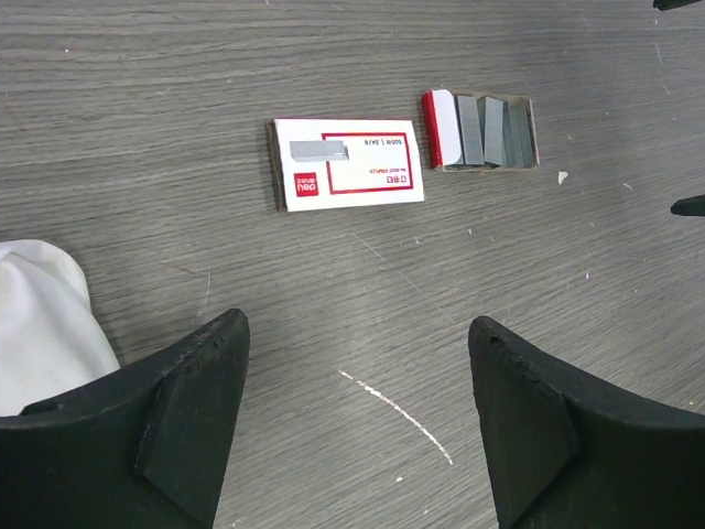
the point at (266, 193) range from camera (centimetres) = 20.3
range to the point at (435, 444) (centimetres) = 23.1
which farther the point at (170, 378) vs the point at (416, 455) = point at (416, 455)
